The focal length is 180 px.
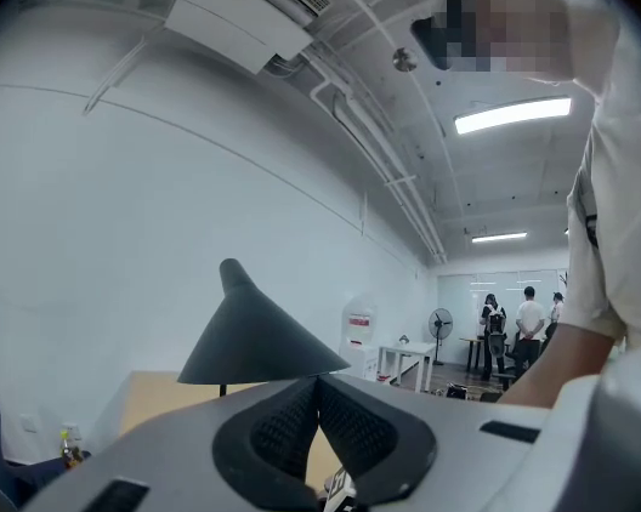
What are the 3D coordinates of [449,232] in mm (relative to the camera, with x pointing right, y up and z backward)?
(3670, 748, -4684)

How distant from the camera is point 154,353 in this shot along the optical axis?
0.622m

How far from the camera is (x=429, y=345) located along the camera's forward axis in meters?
2.267

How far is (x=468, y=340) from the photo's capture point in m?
3.132

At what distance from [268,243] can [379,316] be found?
1814 mm

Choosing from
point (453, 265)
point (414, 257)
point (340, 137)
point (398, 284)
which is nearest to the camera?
point (340, 137)

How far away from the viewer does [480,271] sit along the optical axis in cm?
393.5

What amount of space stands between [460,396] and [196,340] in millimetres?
3137

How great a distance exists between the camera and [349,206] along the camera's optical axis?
6.876ft

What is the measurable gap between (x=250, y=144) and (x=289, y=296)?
3.866 ft

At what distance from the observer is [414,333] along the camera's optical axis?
11.525 ft

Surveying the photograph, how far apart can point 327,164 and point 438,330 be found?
4.536 metres

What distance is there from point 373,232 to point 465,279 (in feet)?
11.912

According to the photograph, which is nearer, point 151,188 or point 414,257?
point 151,188

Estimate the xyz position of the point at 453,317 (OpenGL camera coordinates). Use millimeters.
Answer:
(3475, -1499, -4025)

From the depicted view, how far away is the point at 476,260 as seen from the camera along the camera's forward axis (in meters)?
4.074

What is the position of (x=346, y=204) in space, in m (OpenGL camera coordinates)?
(0.296, 0.589, -2.067)

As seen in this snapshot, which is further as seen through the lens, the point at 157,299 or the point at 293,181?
the point at 293,181

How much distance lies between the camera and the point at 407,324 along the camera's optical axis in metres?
3.153

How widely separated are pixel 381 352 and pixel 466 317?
333.1 cm

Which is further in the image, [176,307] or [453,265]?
[453,265]

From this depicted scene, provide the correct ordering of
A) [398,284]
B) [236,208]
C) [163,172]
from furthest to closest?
1. [398,284]
2. [236,208]
3. [163,172]

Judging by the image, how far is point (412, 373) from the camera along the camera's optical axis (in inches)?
119.70
